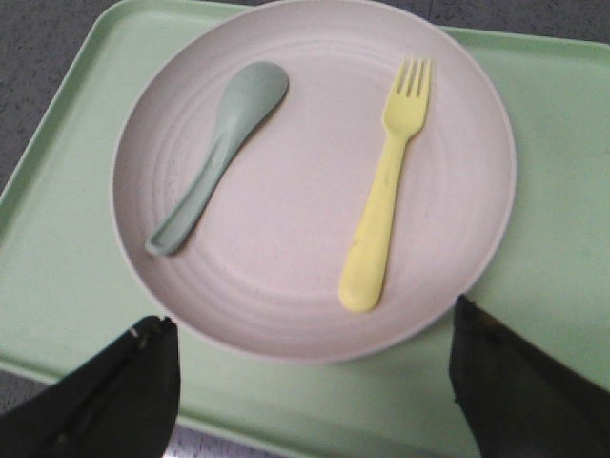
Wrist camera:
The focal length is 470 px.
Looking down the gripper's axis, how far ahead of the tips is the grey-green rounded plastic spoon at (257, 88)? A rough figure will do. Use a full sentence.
The grey-green rounded plastic spoon lies ahead of the gripper tips, along the gripper axis, by 21 centimeters.
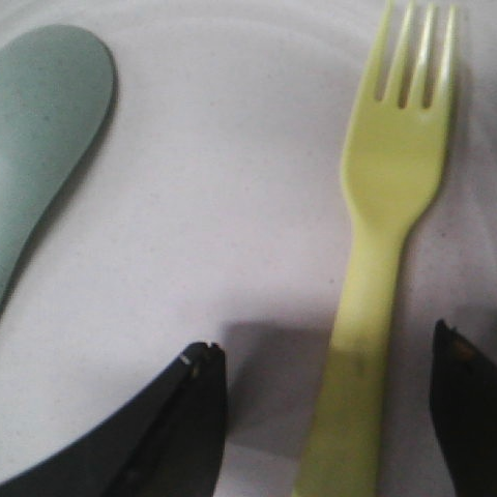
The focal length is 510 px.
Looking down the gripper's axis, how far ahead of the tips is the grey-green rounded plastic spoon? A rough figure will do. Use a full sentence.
The grey-green rounded plastic spoon lies ahead of the gripper tips, along the gripper axis, by 4 centimeters.
